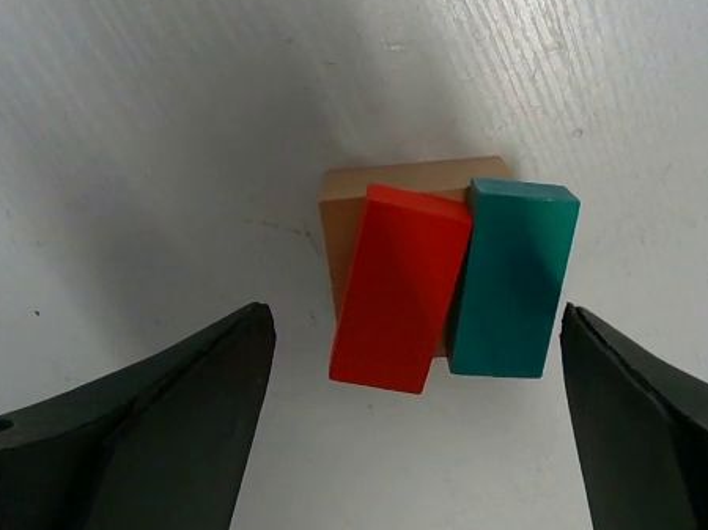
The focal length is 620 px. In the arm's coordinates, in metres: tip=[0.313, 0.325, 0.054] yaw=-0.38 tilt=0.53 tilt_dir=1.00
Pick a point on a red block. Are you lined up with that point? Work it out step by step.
Red block: at (413, 241)
Where the gripper would land: (415, 312)
Gap right in the picture ≈ 0.000 m
Gap up in the picture ≈ 0.018 m
Picture right, in the arm's axes = (cos(yaw), sin(yaw)) = (cos(-0.38), sin(-0.38)) = (0.929, -0.371)
Picture up, in the arm's axes = (-sin(yaw), cos(yaw)) = (0.371, 0.929)
Move = gap right * picture right + gap up * picture up = 0.000 * (0.929, -0.371) + 0.018 * (0.371, 0.929) = (0.007, 0.017) m
Goal = tip + move = (0.313, 0.325) + (0.007, 0.017) = (0.320, 0.342) m
Length of the move = sqrt(0.007^2 + 0.017^2) = 0.018 m
Lined up (within 0.02 m)? 0.018 < 0.02, so yes
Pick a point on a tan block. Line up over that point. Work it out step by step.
Tan block: at (444, 178)
Where the gripper would land: (415, 312)
Gap right in the picture ≈ 0.009 m
Gap up in the picture ≈ 0.028 m
Picture right, in the arm's axes = (cos(yaw), sin(yaw)) = (cos(-0.38), sin(-0.38)) = (0.929, -0.371)
Picture up, in the arm's axes = (-sin(yaw), cos(yaw)) = (0.371, 0.929)
Move = gap right * picture right + gap up * picture up = 0.009 * (0.929, -0.371) + 0.028 * (0.371, 0.929) = (0.019, 0.023) m
Goal = tip + move = (0.313, 0.325) + (0.019, 0.023) = (0.332, 0.348) m
Length of the move = sqrt(0.019^2 + 0.023^2) = 0.030 m
Lined up to begin with (within 0.02 m)? 0.030 >= 0.02, so no
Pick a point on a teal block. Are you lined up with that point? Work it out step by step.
Teal block: at (524, 220)
Where the gripper would land: (415, 312)
Gap right in the picture ≈ 0.026 m
Gap up in the picture ≈ 0.023 m
Picture right, in the arm's axes = (cos(yaw), sin(yaw)) = (cos(-0.38), sin(-0.38)) = (0.929, -0.371)
Picture up, in the arm's axes = (-sin(yaw), cos(yaw)) = (0.371, 0.929)
Move = gap right * picture right + gap up * picture up = 0.026 * (0.929, -0.371) + 0.023 * (0.371, 0.929) = (0.033, 0.012) m
Goal = tip + move = (0.313, 0.325) + (0.033, 0.012) = (0.346, 0.337) m
Length of the move = sqrt(0.033^2 + 0.012^2) = 0.035 m
Lined up (within 0.02 m)? 0.035 >= 0.02, so no
